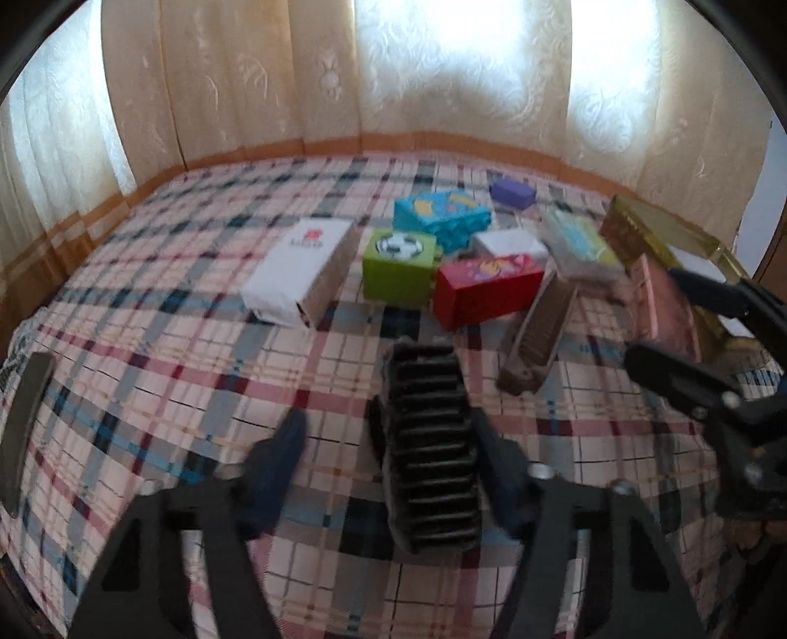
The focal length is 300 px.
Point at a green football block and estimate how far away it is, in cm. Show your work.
Pixel: (398, 269)
Edges: (362, 264), (435, 272)
Size in the image = √((435 − 362)² + (272 − 264)²) = 73 px
True size ≈ 4.0 cm
Distance from the camera = focal length × true size ÷ size in the image = 300 × 4.0 ÷ 73 = 16.4 cm
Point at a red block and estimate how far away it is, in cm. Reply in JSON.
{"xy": [487, 290], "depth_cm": 14.9}
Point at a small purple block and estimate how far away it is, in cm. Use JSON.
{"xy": [513, 193], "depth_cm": 25.6}
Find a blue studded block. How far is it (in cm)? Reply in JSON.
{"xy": [442, 219], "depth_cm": 18.2}
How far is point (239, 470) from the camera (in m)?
0.072
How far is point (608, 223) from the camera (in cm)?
22.8
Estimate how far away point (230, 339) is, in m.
0.160
